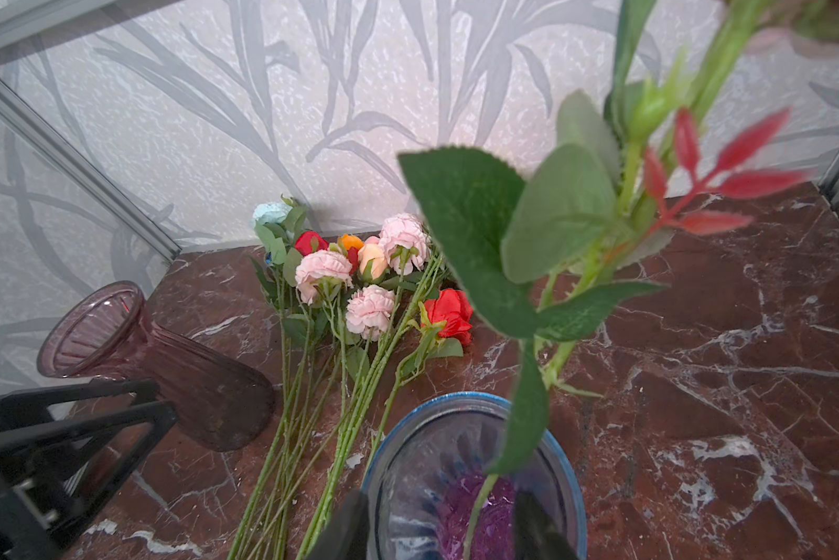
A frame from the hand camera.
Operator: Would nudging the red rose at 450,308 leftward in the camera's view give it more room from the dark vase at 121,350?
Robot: No
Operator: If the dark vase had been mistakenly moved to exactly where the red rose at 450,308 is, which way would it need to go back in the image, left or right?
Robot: Left
